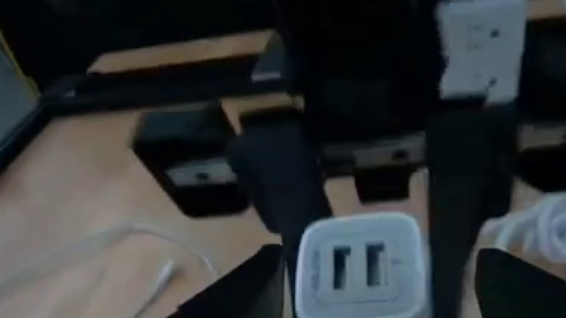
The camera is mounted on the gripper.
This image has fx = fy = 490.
[request] Looking at this photo, would you say the spot at (144, 289) is nearer to the camera than the spot at (123, 94)?
a) Yes b) No
[reply] a
[request] Camera-to-spot at (21, 99) range?
a) 628.1 centimeters b) 59.3 centimeters c) 130.2 centimeters d) 285.9 centimeters
[reply] d
[request] Quick one: depth of the spot at (94, 165)?
a) 54.4 centimeters b) 25.1 centimeters
[reply] a
[request] Estimate the real-world distance between the spot at (56, 150) and the spot at (123, 94).
a) 5.2 centimeters b) 10.3 centimeters c) 39.7 centimeters d) 20.2 centimeters
[reply] b
[request] Assess if the spot at (56, 150) is at a larger distance from the camera than the spot at (99, 44).
a) Yes b) No
[reply] b
[request] What depth would a depth sensor at the camera report for the spot at (167, 88)?
a) 61.7 centimeters b) 105.7 centimeters
[reply] a
[request] distance from the spot at (94, 165) to the spot at (144, 289)?
a) 14.8 centimeters b) 20.9 centimeters
[reply] b
